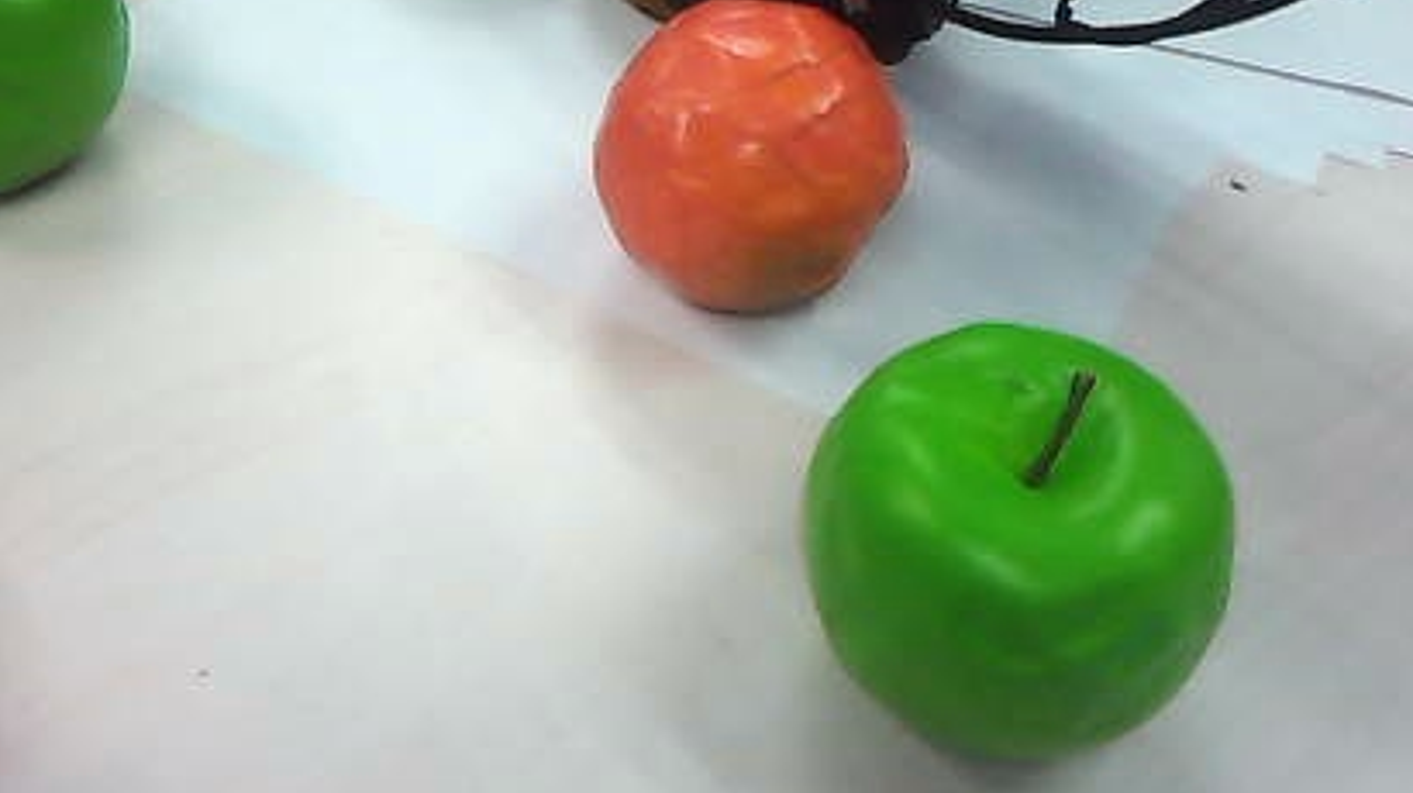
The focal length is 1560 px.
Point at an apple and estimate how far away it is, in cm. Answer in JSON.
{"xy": [1018, 498], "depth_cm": 28.1}
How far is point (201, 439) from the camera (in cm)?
35.6
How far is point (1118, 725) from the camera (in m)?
0.286
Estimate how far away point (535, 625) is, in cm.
32.9
